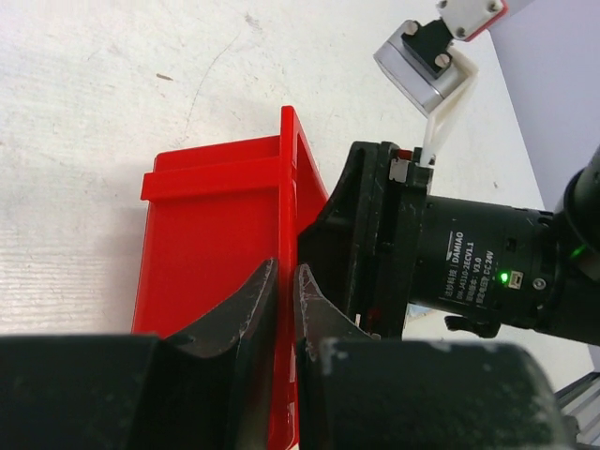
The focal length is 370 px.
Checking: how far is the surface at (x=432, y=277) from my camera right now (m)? Its depth is about 0.167m.
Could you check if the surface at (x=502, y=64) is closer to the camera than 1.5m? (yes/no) yes
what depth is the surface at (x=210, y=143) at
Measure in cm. Somewhere near 29.5cm.
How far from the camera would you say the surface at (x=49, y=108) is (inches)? About 9.1in.
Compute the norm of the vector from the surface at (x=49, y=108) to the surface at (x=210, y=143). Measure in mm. Approximately 109mm.
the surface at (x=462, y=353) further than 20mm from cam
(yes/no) yes
